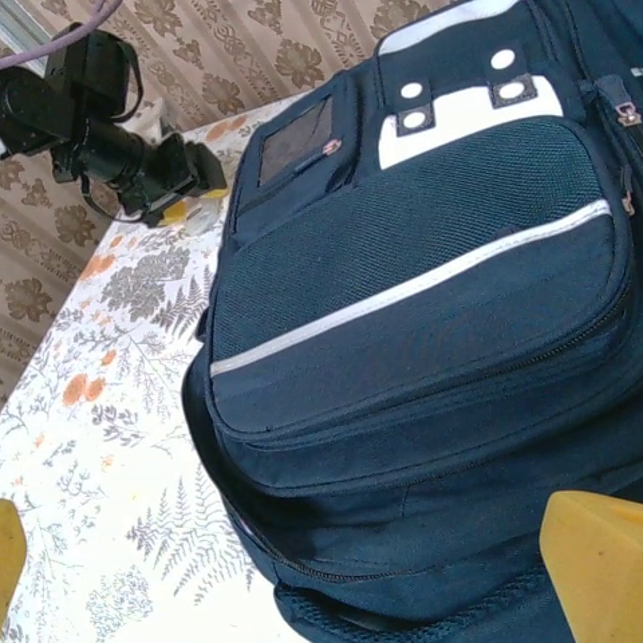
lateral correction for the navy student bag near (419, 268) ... Right.
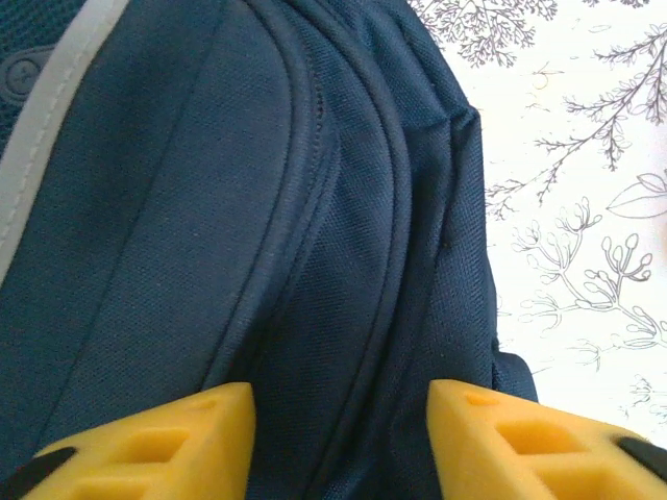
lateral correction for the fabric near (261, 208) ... Left.
